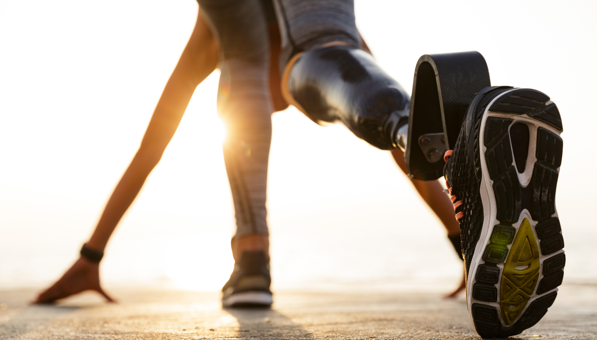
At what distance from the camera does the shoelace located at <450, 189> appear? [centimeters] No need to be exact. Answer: I'd say 79 cm.
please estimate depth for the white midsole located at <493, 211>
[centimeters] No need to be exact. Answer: Roughly 71 cm.
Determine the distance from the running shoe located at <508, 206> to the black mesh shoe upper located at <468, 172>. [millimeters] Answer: About 59 mm, straight-line.
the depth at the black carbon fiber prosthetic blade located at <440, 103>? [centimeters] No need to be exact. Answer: 79 cm from the camera.
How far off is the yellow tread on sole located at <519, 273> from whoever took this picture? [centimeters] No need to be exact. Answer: Its depth is about 71 cm.
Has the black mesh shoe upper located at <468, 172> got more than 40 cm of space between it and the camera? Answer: Yes.
